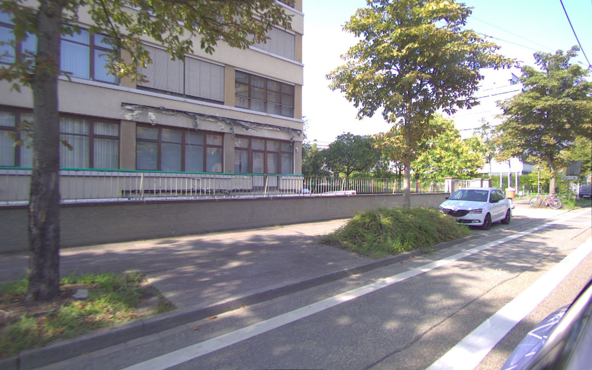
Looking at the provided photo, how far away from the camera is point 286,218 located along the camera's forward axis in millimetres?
10900

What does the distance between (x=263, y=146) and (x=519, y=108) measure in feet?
56.2

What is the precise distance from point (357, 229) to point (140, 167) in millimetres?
13429

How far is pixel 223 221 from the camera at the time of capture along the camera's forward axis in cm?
933

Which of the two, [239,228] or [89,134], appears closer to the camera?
[239,228]

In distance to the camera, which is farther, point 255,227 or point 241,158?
point 241,158

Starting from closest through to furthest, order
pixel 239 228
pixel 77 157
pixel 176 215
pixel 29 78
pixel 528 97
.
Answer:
pixel 29 78 → pixel 176 215 → pixel 239 228 → pixel 77 157 → pixel 528 97

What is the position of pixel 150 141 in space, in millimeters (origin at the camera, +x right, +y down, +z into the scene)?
(-7842, -2132, 16883)

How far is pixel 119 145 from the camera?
1561 centimetres

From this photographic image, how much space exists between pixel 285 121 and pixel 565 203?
19.7 metres

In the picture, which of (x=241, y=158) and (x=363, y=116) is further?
(x=241, y=158)

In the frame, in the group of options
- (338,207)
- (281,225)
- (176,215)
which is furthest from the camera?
(338,207)

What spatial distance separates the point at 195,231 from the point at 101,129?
10.4 metres

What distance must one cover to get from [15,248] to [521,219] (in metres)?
17.3

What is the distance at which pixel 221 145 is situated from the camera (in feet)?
63.5

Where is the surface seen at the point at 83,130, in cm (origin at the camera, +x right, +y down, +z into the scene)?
(-1024, -242, 1502)

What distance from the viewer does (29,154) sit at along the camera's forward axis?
1371 cm

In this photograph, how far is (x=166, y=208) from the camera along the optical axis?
8.24 m

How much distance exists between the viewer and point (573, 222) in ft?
40.5

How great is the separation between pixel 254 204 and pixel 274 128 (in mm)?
12375

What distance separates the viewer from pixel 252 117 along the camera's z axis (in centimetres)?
2059

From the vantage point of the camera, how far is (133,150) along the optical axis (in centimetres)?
1603

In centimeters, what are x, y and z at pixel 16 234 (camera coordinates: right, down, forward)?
(-570, 105, 632)
